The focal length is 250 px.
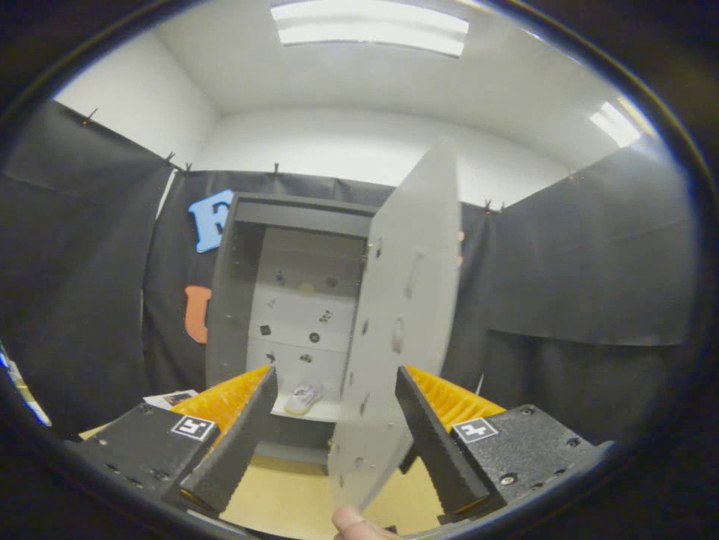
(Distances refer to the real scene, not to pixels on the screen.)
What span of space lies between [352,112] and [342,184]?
107.2 centimetres

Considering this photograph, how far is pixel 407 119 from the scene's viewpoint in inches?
62.45

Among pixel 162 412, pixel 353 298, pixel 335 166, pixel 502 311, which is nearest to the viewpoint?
pixel 162 412

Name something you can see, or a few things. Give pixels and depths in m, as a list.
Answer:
- cabinet (234, 292): 0.630 m

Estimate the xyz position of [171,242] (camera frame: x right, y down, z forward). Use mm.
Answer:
(-965, -178, 996)

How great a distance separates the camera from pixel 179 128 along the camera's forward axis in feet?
3.750

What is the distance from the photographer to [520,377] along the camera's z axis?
79.1 centimetres

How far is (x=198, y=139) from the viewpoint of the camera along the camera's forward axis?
4.581 ft

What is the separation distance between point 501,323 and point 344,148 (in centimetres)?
153.6

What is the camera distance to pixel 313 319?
0.796m

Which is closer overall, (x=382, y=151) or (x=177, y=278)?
(x=177, y=278)

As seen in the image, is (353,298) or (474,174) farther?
(474,174)

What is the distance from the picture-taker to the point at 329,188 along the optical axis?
3.688 feet

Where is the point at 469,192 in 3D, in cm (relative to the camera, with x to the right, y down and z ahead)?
(74.1, -59.0, 144.0)

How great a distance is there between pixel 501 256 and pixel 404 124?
1.359 meters

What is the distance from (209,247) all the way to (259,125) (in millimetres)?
1354

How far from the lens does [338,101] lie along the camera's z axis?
1569mm

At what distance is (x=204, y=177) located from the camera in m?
1.084
